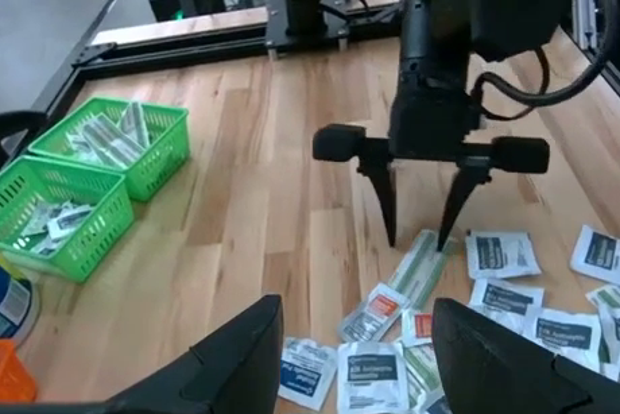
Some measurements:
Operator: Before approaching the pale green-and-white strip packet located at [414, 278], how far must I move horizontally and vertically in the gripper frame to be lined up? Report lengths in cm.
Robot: right: 6.5, then down: 9.8
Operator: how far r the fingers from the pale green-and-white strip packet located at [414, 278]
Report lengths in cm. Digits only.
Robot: 27.3
